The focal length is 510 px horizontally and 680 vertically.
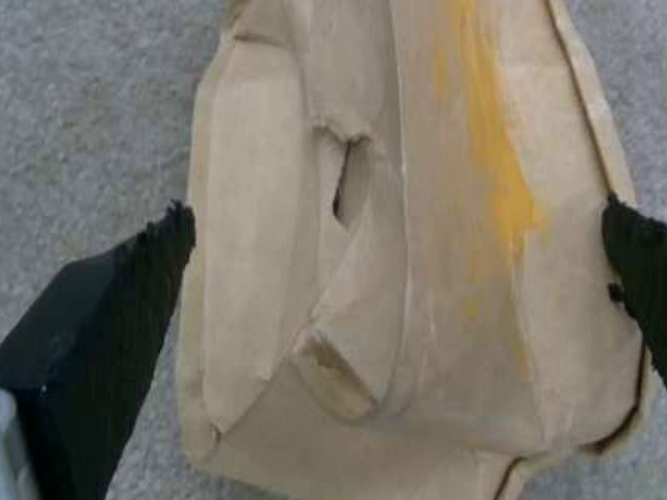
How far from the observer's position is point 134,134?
0.19 metres

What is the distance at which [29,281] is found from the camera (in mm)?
172

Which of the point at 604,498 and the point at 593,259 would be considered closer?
the point at 593,259

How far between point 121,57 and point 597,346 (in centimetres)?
17.7

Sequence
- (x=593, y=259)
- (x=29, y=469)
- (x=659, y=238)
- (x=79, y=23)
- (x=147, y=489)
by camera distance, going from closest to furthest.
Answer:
(x=29, y=469) < (x=659, y=238) < (x=593, y=259) < (x=147, y=489) < (x=79, y=23)

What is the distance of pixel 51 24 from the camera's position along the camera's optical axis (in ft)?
0.64

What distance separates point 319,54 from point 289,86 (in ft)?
0.08

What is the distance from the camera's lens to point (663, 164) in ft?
0.66

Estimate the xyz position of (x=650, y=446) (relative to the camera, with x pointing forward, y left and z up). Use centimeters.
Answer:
(17.1, -11.0, -5.1)

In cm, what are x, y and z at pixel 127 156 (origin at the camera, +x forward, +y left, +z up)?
(18.4, 7.3, 2.5)

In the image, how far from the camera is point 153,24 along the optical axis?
0.20 m

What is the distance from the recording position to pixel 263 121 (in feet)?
0.51

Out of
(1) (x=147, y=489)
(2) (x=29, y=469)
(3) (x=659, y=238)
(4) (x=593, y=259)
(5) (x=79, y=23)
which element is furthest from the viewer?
(5) (x=79, y=23)

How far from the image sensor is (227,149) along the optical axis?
0.16 meters

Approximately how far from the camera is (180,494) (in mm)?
161

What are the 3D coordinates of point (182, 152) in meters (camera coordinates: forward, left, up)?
(0.185, 0.054, 0.027)

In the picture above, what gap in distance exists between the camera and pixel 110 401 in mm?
90

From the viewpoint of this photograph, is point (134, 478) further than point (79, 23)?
No

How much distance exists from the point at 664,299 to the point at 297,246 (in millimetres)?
87

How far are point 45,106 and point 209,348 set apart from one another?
103mm

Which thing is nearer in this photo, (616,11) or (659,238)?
(659,238)

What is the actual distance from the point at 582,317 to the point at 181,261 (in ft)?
0.33
